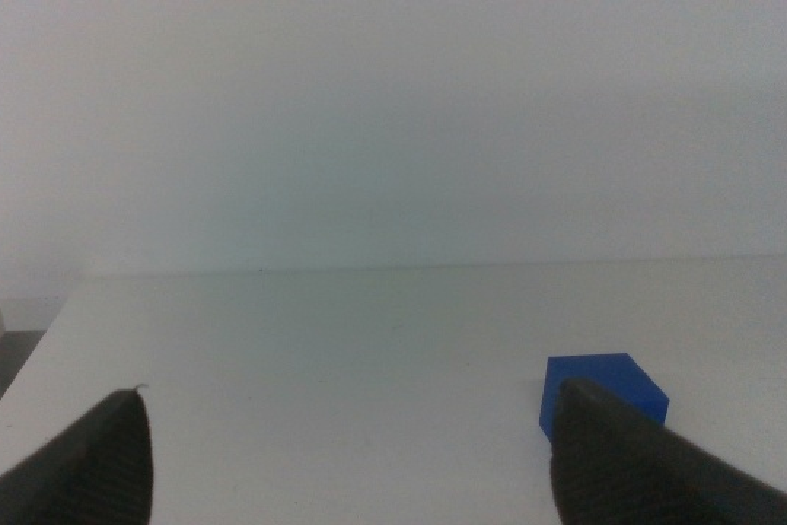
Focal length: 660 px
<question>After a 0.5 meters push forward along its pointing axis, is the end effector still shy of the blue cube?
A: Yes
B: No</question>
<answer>B</answer>
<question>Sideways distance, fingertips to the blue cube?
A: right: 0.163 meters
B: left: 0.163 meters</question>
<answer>A</answer>
